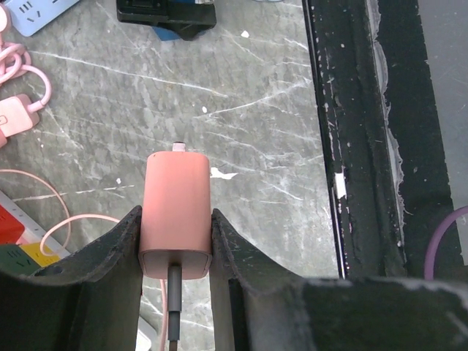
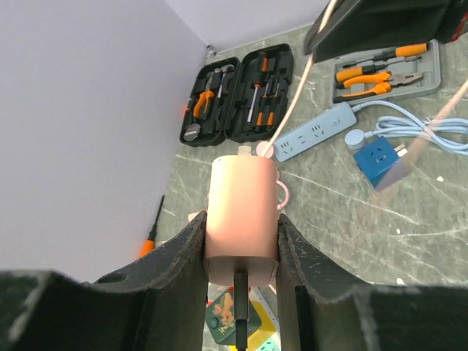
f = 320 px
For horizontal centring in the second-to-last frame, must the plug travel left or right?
right

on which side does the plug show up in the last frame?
right

